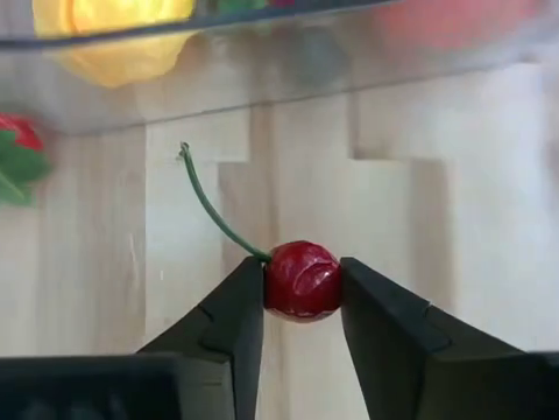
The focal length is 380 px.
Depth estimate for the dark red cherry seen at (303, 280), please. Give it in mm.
99 millimetres

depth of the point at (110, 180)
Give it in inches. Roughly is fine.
6 inches

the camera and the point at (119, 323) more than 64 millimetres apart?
Yes

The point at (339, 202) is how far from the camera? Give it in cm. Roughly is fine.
16 centimetres

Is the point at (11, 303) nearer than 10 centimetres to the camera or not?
No

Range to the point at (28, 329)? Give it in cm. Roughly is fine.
15 centimetres

